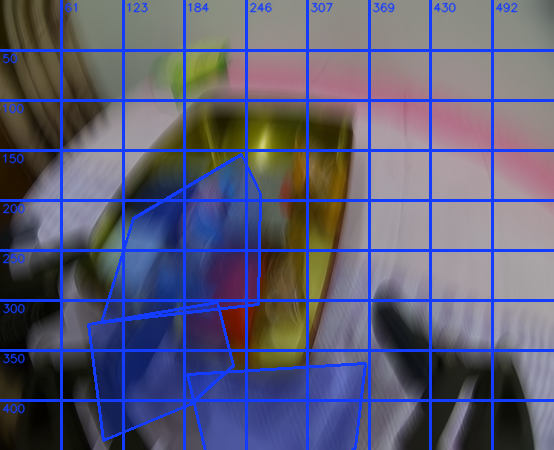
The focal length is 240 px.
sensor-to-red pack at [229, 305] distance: 138 mm
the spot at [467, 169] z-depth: 236 mm
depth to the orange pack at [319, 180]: 192 mm
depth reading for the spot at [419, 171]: 236 mm
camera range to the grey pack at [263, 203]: 144 mm
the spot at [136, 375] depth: 61 mm
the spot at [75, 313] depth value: 161 mm
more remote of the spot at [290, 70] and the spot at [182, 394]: the spot at [290, 70]
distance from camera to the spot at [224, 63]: 402 mm
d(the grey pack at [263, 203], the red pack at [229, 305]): 64 mm
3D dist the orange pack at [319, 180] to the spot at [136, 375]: 179 mm
